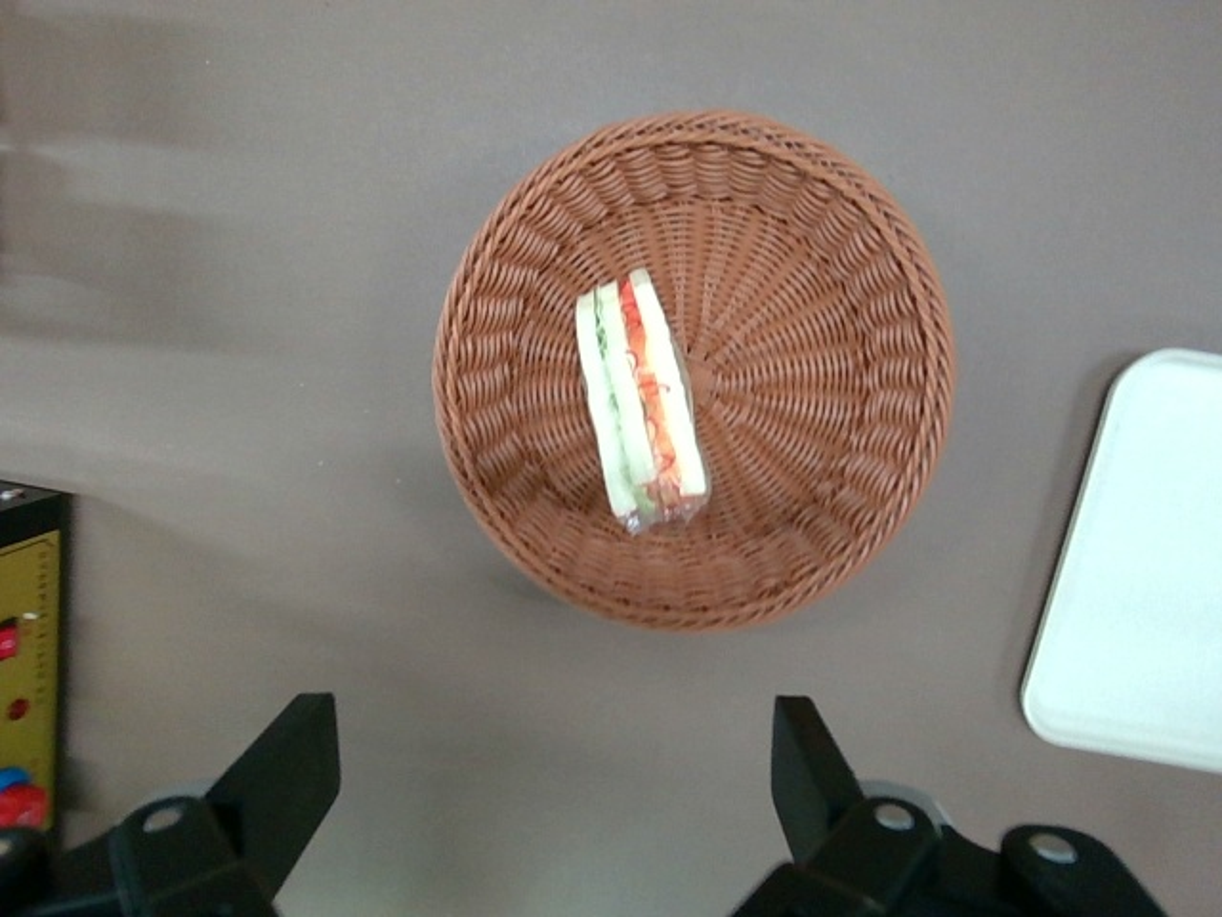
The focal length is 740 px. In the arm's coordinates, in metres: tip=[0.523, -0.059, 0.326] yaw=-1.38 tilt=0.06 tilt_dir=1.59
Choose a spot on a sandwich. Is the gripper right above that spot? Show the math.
Sandwich: pixel (642, 402)
Going straight down, the gripper lands at: (610, 513)
Gap right in the picture ≈ 0.016 m
Gap up in the picture ≈ 0.051 m
Picture right, in the arm's axes = (cos(yaw), sin(yaw)) = (cos(-1.38), sin(-1.38)) = (0.190, -0.982)
Picture up, in the arm's axes = (-sin(yaw), cos(yaw)) = (0.982, 0.190)
Move = gap right * picture right + gap up * picture up = 0.016 * (0.190, -0.982) + 0.051 * (0.982, 0.190) = (0.053, -0.006) m
Target = tip + move = (0.523, -0.059) + (0.053, -0.006) = (0.576, -0.065) m
Length of the move = sqrt(0.053^2 + (-0.006)^2) = 0.053 m
Lined up (within 0.02 m)? 0.053 >= 0.02, so no
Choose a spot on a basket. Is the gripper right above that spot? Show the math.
Basket: pixel (839, 323)
Going straight down, the gripper lands at: (610, 513)
Gap right in the picture ≈ 0.134 m
Gap up in the picture ≈ 0.091 m
Picture right, in the arm's axes = (cos(yaw), sin(yaw)) = (cos(-1.38), sin(-1.38)) = (0.190, -0.982)
Picture up, in the arm's axes = (-sin(yaw), cos(yaw)) = (0.982, 0.190)
Move = gap right * picture right + gap up * picture up = 0.134 * (0.190, -0.982) + 0.091 * (0.982, 0.190) = (0.115, -0.114) m
Target = tip + move = (0.523, -0.059) + (0.115, -0.114) = (0.638, -0.173) m
Length of the move = sqrt(0.115^2 + (-0.114)^2) = 0.162 m
Lined up (within 0.02 m)? 0.162 >= 0.02, so no
